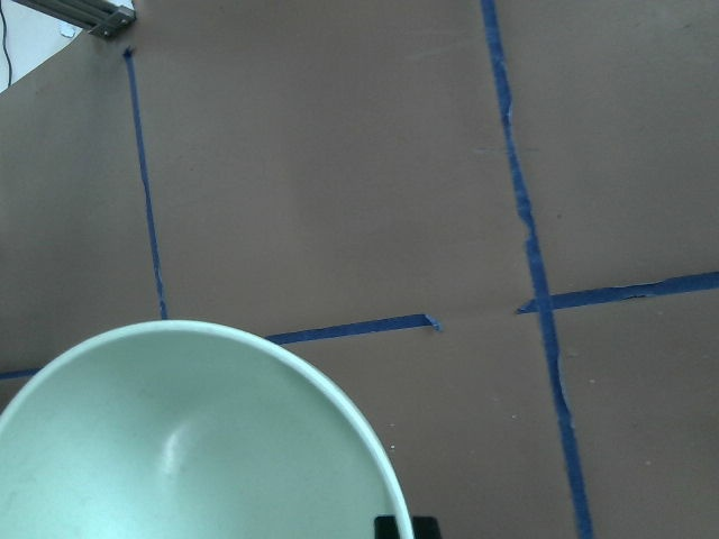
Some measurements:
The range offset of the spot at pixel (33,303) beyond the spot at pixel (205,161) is 172mm.
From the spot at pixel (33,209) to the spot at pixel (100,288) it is 182mm.
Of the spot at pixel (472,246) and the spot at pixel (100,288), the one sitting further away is the spot at pixel (100,288).
